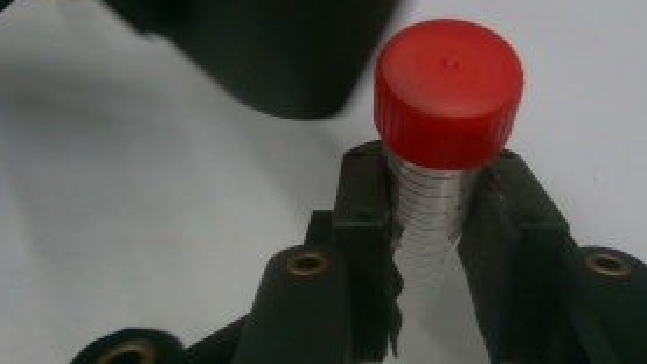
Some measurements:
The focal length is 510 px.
<question>What does the red cap measure across, in millimetres? Leave out the unit.</question>
<answer>18</answer>
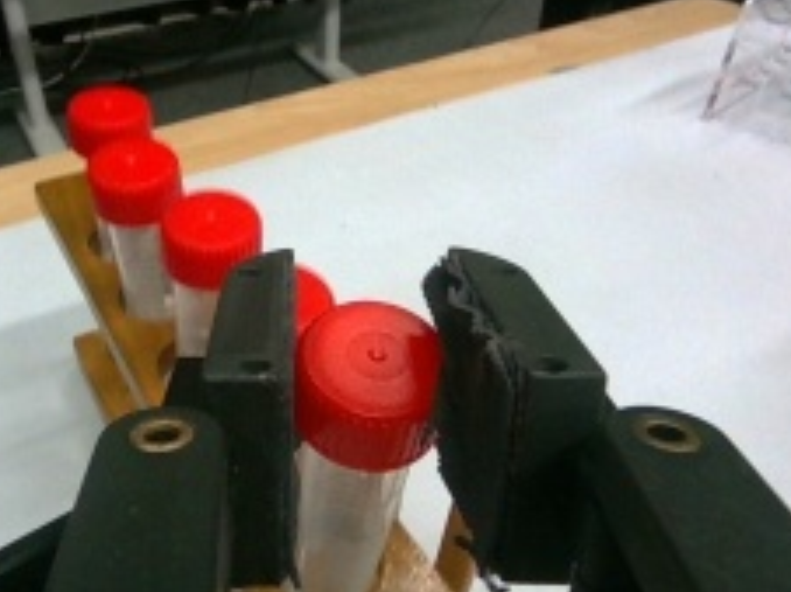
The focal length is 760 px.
<question>What does the red screw cap seen at (134, 180) measure across, in millimetres? Leave out the unit.</question>
<answer>19</answer>
